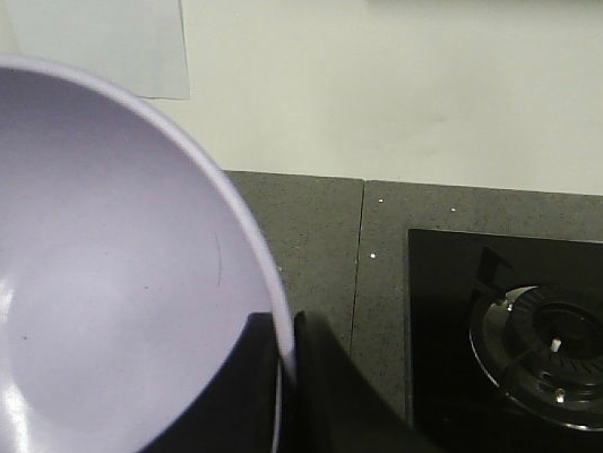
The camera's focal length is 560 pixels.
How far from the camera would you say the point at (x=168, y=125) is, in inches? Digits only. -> 4.9
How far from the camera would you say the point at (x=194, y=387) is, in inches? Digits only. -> 6.3
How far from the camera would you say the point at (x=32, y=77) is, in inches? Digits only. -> 5.1
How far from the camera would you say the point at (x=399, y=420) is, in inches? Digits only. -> 3.2
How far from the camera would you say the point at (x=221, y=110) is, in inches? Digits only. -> 30.4
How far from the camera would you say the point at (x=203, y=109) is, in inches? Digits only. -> 30.5
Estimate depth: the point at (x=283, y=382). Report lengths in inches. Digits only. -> 4.4
